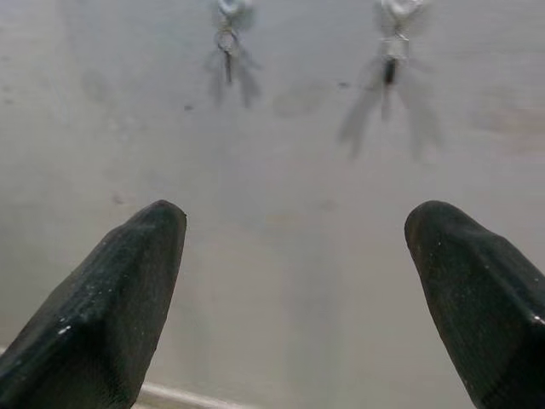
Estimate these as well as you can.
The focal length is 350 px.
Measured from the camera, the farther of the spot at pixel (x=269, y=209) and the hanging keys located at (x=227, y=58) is the spot at pixel (x=269, y=209).
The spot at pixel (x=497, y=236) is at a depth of 7.5 centimeters.
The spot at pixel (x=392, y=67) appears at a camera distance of 41.7 centimeters.
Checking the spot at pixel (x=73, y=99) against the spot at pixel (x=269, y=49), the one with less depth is the spot at pixel (x=269, y=49).
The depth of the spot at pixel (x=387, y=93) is 43.3 centimeters.
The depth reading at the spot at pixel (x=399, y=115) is 44.1 centimeters.
